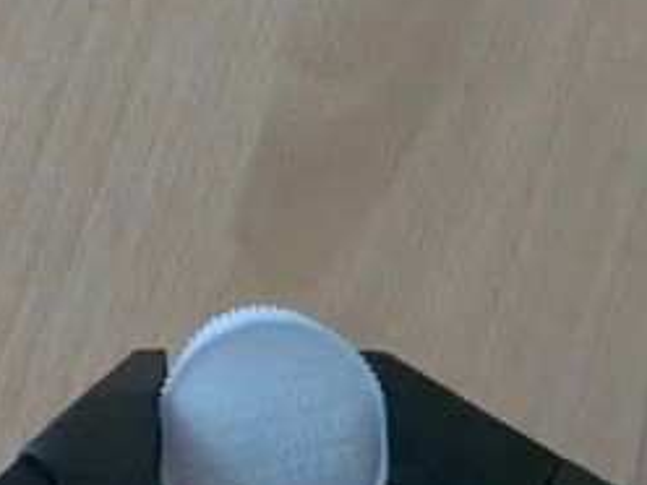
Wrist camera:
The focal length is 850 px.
How much is the distance from point (176, 222) to the white cap at (272, 447)? Tell me briefly.
Looks like 7.4 cm.
Estimate the true distance between point (418, 468) and point (131, 238). Tell me briefly.
Estimated: 8.5 cm.
Based on this photo, what's the distance between point (408, 306) and point (410, 92)? Tell me briefly.
roughly 4.1 cm
Say the depth of the white cap at (272, 447). Tell me briefly.
That's 8.9 cm.
Say which is nearer to the lens: point (176, 222) or point (418, 468). Tell me briefly.
Should be point (418, 468).
I'm wondering how far point (134, 97) is from point (643, 246). Tell me briefly.
Estimated: 9.8 cm.
